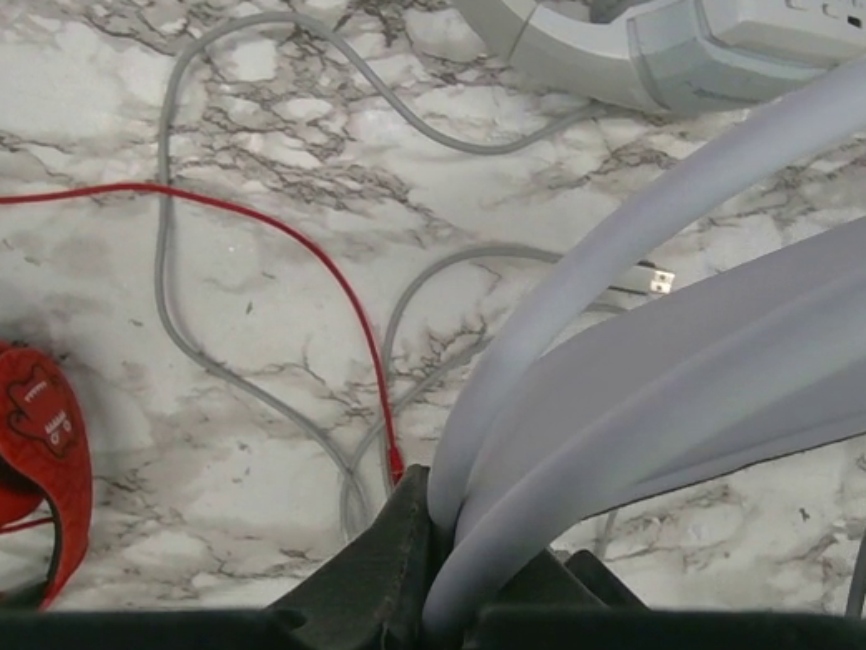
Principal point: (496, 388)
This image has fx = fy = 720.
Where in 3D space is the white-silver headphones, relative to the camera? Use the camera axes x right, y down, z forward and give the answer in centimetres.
(7.4, -12.8, 26.9)
